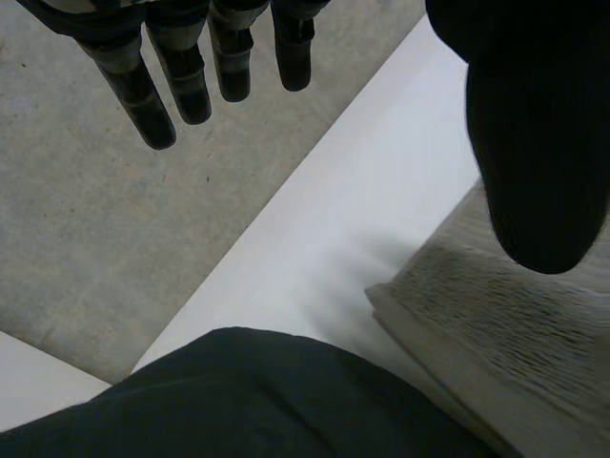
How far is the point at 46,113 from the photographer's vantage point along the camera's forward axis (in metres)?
0.506

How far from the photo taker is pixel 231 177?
0.606 meters

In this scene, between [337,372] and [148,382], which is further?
[148,382]

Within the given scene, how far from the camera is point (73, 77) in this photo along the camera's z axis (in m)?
0.508

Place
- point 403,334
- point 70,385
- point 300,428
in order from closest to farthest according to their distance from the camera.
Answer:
point 300,428 → point 403,334 → point 70,385

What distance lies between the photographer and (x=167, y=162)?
57.0 centimetres

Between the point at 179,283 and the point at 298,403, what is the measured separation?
472mm

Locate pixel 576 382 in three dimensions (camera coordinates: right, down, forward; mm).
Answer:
(103, 57, 141)

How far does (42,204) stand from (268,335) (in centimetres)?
46.6

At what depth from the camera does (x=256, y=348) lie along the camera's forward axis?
9.11 inches

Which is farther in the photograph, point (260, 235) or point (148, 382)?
point (260, 235)

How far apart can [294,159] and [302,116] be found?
7.2 centimetres

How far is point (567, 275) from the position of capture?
0.554 ft

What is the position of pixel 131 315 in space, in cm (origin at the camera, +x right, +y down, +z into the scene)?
(-28.1, 13.4, 59.9)

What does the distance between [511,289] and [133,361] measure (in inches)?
23.90

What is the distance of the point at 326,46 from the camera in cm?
61.3

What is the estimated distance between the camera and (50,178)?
1.720 ft

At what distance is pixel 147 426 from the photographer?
18.5 centimetres

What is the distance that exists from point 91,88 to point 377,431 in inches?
22.27

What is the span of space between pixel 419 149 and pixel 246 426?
27.4 centimetres

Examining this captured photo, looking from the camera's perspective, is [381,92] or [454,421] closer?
[454,421]

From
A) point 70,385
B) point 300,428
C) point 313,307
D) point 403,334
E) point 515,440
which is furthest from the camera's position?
point 70,385

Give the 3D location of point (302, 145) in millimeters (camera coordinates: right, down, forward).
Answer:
(-6, -147, 634)
